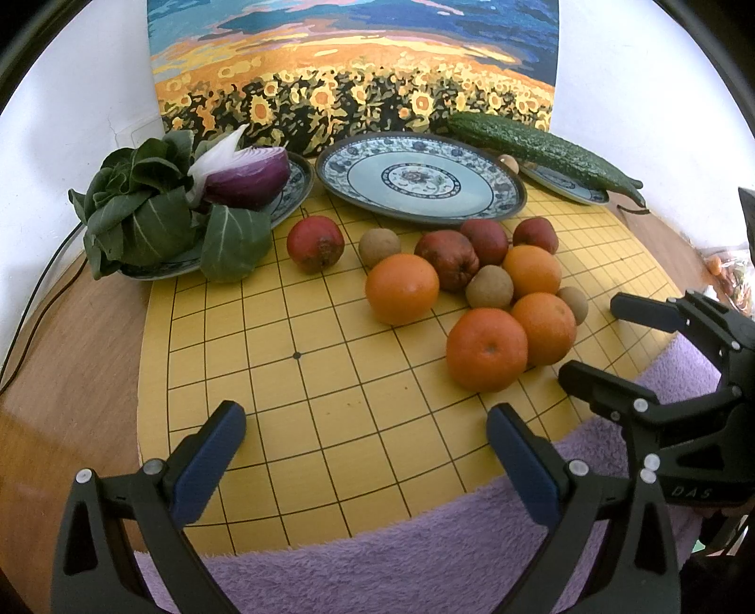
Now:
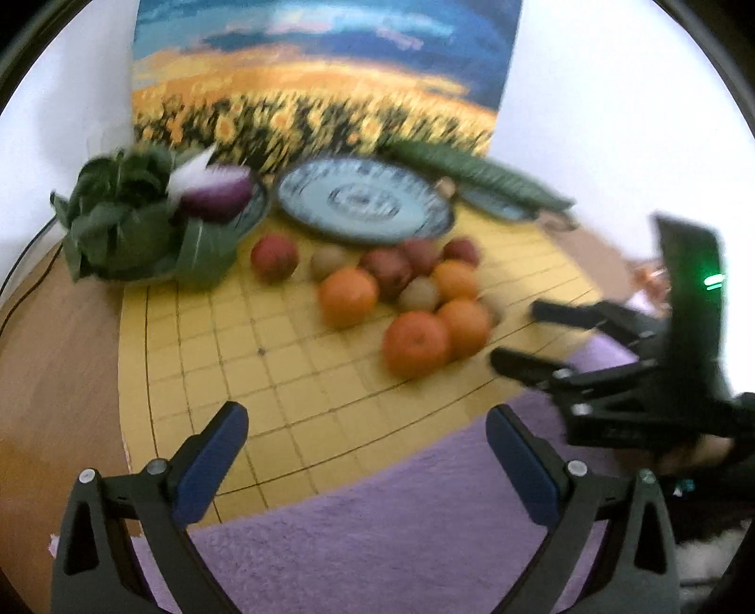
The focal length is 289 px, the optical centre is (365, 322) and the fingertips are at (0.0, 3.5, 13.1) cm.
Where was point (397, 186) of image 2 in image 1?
[457, 162]
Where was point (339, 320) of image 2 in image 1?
[392, 317]
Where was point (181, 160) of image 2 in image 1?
[210, 146]
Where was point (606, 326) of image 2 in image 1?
[689, 326]
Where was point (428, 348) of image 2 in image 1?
[501, 354]
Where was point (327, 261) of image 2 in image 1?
[376, 247]
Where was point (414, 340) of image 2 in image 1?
[484, 344]
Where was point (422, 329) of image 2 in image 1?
[493, 330]
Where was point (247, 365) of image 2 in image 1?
[280, 371]
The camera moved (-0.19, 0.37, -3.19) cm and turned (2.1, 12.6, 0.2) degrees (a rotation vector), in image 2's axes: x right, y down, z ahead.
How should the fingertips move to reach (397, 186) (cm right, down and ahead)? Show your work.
In image 1: (457, 162)
Lens distortion: too large to triangulate
Estimated depth ≈ 29.4 cm
Right of the camera ≈ 3.5 cm
Down from the camera ≈ -15.0 cm
From the fingertips = (right, down, depth) − fingertips = (3.5, -15.0, 29.4) − (0.0, 3.5, 13.1) = (3.5, -18.5, 16.3) cm
Is that point where the fingertips would close? no
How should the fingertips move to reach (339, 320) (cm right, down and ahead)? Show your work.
In image 1: (392, 317)
Lens distortion: small
Corrected for the turn = (392, 317) rotated by (-2.1, -12.6, -0.2) degrees = (328, 328)
Shift in x = 328 − 339 = -11 px
Pixels from centre = 328 − 365 = -37 px
Depth = (focal length × move right − pixels from centre × move ahead) ÷ shift = (289 × (-0.19) − (-37) × (-3.19)) ÷ (-11) = (-54.91 − 118.03) ÷ (-11) = -172.94 ÷ (-11) = 15.7 cm
Right of the camera = (x − centre x) × depth ÷ focal length = (339 − 365) × 15.7 ÷ 289 = -1.4 cm
Down from the camera = (y − centre y) × depth ÷ focal length = (320 − 322) × 15.7 ÷ 289 = -0.1 cm
From the fingertips = (right, down, depth) − fingertips = (-1.4, -0.1, 15.7) − (0.0, 3.5, 13.1) = (-1.4, -3.6, 2.6) cm
Is that point where the fingertips would close? no
